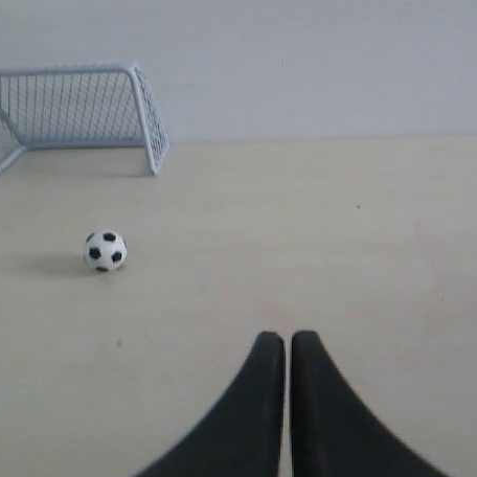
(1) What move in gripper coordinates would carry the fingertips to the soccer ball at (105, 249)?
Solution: left: 0.155 metres; down: 0.096 metres; forward: 0.304 metres
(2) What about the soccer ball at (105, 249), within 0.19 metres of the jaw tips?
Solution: no
